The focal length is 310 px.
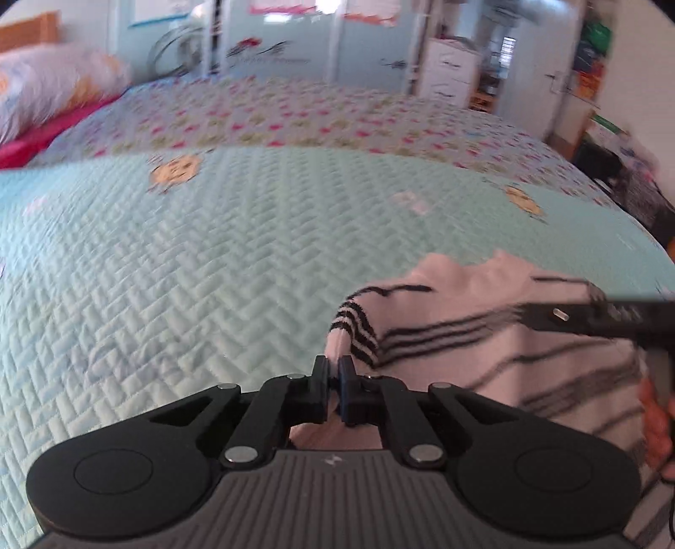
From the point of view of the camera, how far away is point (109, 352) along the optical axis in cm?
19.1

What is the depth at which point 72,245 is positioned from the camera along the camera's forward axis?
0.261 meters

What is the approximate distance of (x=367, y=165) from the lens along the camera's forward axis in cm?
46.1

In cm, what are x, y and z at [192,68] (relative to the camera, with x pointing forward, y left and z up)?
(152.1, 93.4, 139.4)

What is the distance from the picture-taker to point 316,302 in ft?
0.834

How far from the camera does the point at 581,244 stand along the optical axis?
0.415m

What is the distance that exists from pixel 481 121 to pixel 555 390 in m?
1.045

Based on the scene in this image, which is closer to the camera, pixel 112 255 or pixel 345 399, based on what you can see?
pixel 345 399

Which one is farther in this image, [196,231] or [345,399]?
[196,231]

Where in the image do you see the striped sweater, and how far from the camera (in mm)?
(485, 338), 225 mm

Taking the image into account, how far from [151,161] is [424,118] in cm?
71.9

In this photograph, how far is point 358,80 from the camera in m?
1.724

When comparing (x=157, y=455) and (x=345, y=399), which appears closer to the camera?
(x=157, y=455)

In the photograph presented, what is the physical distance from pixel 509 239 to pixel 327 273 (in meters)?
0.261

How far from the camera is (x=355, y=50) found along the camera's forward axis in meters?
1.579

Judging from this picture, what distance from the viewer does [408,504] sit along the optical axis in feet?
0.146

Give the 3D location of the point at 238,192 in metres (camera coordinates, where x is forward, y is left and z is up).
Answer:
(0.363, 0.121, 0.111)

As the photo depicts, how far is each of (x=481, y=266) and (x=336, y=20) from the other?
1.953m
